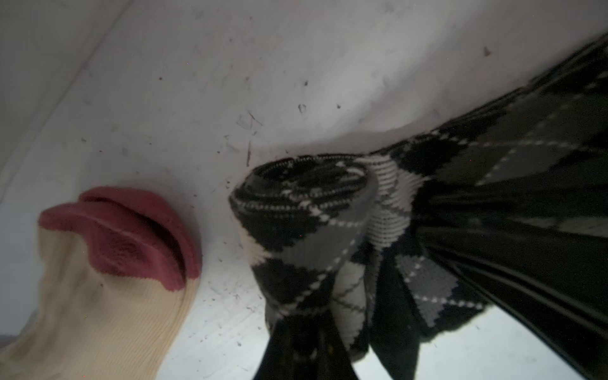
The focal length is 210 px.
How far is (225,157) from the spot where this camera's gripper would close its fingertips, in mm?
73

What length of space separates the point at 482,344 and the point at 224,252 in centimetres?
13.6

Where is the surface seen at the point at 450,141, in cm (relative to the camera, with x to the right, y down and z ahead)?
(5.3, -1.5, 7.7)

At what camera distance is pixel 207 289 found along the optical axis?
0.12m

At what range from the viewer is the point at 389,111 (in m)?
0.09

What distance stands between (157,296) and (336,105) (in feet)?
0.44

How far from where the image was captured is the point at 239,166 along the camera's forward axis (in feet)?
0.33

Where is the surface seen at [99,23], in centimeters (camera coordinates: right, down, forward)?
(-9.1, -6.8, 9.5)

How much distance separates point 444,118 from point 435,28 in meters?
0.03

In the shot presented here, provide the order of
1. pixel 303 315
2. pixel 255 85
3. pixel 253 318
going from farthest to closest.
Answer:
pixel 253 318 > pixel 255 85 > pixel 303 315

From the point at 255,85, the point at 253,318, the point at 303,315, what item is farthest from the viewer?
the point at 253,318

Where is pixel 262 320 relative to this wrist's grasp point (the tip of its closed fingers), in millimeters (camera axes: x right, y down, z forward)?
(-22, 22, 28)

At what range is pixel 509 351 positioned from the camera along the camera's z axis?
10.2cm

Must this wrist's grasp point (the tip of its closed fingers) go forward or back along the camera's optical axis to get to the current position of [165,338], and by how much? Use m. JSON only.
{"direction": "forward", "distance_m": 0.037}

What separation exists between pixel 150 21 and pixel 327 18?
76 millimetres

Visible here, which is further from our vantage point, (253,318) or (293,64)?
(253,318)

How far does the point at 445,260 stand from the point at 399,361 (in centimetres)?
4.4

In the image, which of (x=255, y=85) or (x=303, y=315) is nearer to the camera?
(x=303, y=315)

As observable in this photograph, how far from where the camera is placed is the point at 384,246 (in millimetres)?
83

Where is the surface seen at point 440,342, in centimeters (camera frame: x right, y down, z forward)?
(6.9, 7.4, 10.7)

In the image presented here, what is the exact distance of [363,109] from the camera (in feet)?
0.29

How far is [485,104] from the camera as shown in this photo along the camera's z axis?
0.263ft

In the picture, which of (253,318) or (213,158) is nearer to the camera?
(213,158)

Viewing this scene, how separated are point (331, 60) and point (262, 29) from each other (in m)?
0.03

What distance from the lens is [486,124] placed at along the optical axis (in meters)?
0.07

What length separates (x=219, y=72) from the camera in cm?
9.2

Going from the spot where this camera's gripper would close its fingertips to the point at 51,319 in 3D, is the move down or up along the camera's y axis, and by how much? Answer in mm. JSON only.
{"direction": "down", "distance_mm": 29}
